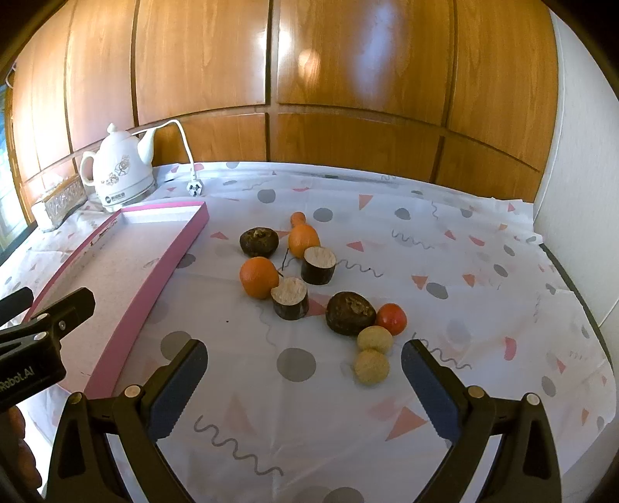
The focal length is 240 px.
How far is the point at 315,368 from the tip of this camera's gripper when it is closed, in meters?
0.06

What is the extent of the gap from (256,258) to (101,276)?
22.4 centimetres

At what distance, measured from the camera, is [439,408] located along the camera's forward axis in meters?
0.06

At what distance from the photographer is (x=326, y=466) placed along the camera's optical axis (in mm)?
114

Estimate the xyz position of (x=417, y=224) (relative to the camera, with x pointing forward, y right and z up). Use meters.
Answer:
(0.361, 0.189, 0.076)

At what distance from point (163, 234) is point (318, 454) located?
32.7cm

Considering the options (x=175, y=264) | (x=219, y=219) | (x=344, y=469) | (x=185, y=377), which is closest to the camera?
(x=185, y=377)

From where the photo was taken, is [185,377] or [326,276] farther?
[326,276]

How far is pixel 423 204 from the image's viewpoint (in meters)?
0.37

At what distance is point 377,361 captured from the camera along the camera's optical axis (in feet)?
0.52

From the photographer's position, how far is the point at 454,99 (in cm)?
34.3

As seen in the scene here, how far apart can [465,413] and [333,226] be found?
0.31 meters

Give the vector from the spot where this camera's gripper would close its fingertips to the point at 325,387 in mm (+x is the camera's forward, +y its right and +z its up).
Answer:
(32, 15, -51)

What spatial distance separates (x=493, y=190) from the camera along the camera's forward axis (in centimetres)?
45.5

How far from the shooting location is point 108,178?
0.34 metres

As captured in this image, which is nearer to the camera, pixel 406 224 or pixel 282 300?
pixel 282 300

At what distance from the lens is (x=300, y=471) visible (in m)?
0.11

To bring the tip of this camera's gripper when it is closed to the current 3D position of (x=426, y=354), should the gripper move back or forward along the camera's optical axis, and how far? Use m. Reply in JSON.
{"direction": "back", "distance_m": 0.045}

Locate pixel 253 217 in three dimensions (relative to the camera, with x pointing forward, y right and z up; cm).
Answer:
(34.7, -7.6, 7.9)

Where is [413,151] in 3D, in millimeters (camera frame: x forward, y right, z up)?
(446, 247, 267)

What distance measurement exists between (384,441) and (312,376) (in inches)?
2.96

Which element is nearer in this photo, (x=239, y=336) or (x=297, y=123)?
(x=239, y=336)

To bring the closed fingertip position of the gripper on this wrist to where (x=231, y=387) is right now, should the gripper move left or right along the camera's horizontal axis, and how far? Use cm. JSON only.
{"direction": "left", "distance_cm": 5.4}

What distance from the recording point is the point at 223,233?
1.023ft

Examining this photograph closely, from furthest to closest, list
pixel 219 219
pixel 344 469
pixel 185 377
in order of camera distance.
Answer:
1. pixel 219 219
2. pixel 344 469
3. pixel 185 377

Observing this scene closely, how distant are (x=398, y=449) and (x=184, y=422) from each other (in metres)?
0.15

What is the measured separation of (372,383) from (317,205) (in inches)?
11.43
